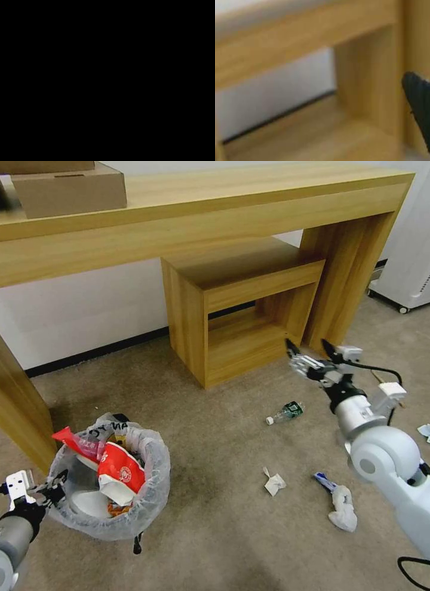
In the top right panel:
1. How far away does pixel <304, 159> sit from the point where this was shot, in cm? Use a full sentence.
The image puts pixel <304, 159> at a depth of 83.5 centimetres.
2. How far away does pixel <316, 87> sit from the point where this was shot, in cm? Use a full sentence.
The image puts pixel <316, 87> at a depth of 125.5 centimetres.
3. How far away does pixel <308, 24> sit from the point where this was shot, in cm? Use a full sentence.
The image puts pixel <308, 24> at a depth of 61.7 centimetres.
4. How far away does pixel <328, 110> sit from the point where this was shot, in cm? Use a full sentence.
The image puts pixel <328, 110> at a depth of 108.3 centimetres.
